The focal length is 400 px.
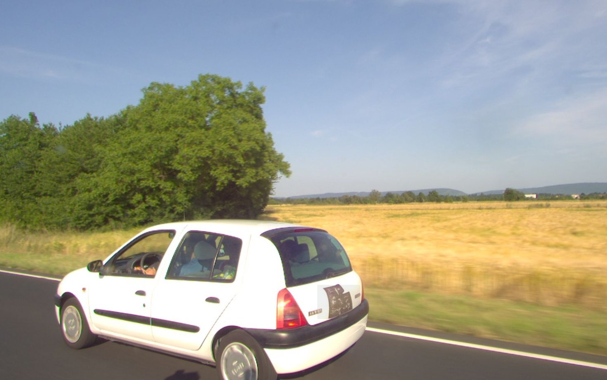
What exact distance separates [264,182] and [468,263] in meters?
22.0

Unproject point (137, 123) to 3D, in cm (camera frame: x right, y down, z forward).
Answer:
(-1223, -473, 3033)

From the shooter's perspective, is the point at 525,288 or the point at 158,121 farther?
the point at 158,121

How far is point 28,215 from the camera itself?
27.6 m

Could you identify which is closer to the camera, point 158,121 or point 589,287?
point 589,287

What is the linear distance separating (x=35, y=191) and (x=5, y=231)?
1639 centimetres

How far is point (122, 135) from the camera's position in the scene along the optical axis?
98.8 ft

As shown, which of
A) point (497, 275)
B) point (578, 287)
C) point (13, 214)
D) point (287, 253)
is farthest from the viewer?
point (13, 214)

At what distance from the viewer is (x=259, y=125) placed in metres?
29.5

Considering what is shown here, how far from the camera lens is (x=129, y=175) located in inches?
1047

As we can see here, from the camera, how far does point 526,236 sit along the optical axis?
18.9m

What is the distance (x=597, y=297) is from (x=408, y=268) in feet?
11.8

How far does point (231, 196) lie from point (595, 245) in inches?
1042

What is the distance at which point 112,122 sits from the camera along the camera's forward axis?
35.0 m

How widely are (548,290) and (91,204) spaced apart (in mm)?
27915

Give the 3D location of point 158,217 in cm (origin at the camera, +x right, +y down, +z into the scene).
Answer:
(-1033, 189, 2889)

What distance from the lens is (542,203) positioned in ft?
221

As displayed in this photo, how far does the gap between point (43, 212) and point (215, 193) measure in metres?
12.0

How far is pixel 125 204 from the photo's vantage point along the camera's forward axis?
2877cm

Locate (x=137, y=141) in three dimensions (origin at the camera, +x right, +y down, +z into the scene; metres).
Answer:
(-10.66, -2.95, 26.40)

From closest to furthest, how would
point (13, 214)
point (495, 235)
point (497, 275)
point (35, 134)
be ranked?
point (497, 275), point (495, 235), point (13, 214), point (35, 134)

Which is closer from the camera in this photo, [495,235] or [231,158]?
[495,235]

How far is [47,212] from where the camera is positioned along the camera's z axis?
28010mm
